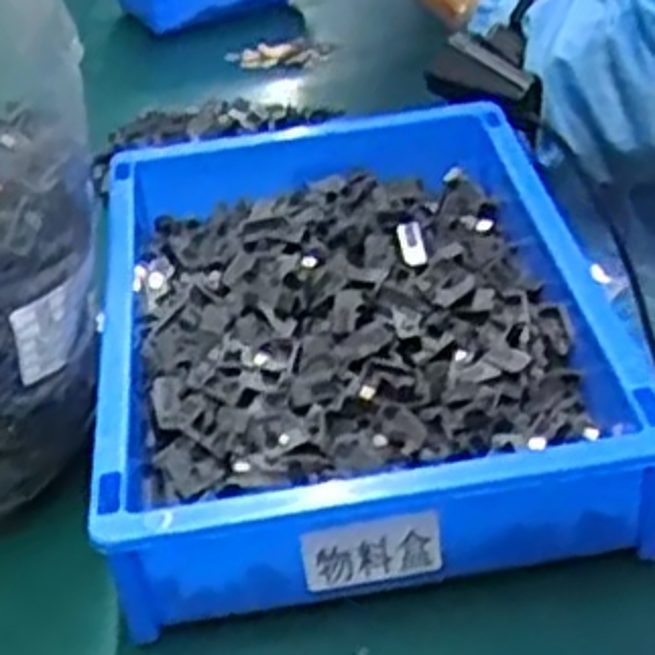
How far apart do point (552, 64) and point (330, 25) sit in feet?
1.290

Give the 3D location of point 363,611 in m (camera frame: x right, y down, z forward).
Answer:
(0.013, 0.107, 0.472)

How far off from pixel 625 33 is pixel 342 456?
323 mm

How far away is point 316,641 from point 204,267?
22.8 cm

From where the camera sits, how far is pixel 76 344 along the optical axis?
0.521 meters

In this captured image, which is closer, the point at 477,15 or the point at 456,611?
the point at 456,611

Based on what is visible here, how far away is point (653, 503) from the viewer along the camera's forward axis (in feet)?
1.490

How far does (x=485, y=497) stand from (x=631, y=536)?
67mm

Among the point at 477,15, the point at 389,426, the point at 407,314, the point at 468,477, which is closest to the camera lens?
the point at 468,477

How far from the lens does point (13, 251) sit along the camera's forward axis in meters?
0.479

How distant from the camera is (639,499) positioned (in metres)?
0.451

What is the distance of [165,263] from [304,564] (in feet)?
0.752

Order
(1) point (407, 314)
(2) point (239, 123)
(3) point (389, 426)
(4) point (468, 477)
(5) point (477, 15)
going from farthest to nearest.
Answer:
(2) point (239, 123), (5) point (477, 15), (1) point (407, 314), (3) point (389, 426), (4) point (468, 477)

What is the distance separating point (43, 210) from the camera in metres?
0.496

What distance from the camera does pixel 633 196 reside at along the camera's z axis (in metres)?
0.798

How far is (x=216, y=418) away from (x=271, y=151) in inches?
8.52

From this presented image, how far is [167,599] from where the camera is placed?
461mm

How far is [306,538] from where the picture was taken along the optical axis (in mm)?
453

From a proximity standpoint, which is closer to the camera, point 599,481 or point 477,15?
point 599,481

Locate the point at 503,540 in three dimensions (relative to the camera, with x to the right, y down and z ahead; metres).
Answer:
(0.065, 0.079, 0.463)

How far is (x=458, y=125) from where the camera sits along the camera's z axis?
0.672m

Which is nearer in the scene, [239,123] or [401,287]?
[401,287]

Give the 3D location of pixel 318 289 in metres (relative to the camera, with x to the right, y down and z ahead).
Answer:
(-0.004, -0.017, 0.576)
